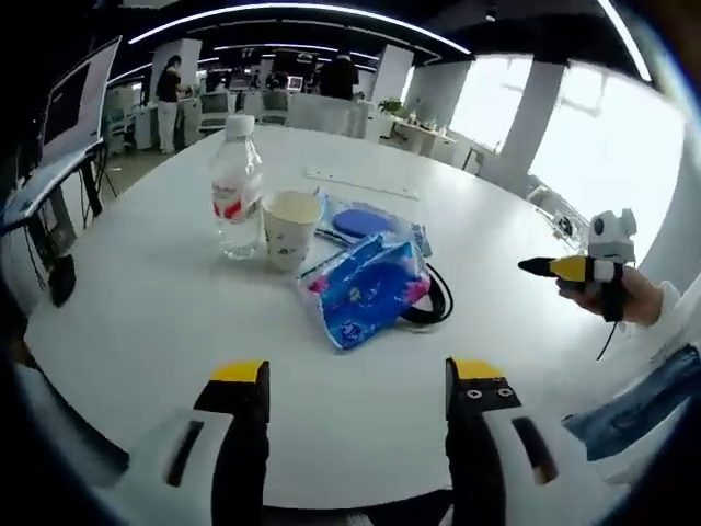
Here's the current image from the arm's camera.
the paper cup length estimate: 0.099 m
